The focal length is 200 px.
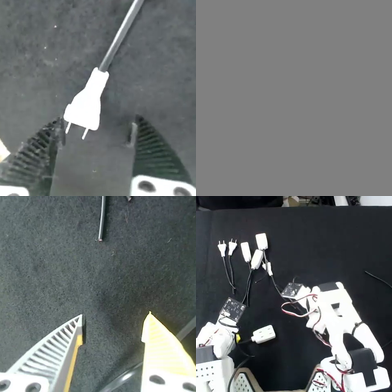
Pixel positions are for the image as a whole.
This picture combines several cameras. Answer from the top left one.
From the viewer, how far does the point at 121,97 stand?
0.438 feet

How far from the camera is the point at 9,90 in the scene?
0.136 m

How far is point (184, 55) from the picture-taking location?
0.116 metres

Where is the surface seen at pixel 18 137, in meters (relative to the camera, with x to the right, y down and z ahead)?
(-0.065, 0.032, 0.161)

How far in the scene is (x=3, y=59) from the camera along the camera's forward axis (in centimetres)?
12.4

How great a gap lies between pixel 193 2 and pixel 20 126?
137 millimetres

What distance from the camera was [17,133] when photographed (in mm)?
159

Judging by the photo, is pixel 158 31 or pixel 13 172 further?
pixel 158 31

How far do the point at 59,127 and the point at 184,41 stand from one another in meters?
0.083

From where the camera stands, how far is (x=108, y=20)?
4.24 inches

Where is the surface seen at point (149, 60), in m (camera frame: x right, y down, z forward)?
(0.029, -0.022, 0.118)

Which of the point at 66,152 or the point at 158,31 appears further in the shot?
the point at 66,152

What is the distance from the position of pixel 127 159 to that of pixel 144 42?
96 millimetres

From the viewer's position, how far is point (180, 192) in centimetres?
7.9

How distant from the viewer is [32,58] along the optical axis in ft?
0.401

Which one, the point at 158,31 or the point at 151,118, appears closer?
the point at 158,31

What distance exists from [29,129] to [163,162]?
0.342 ft
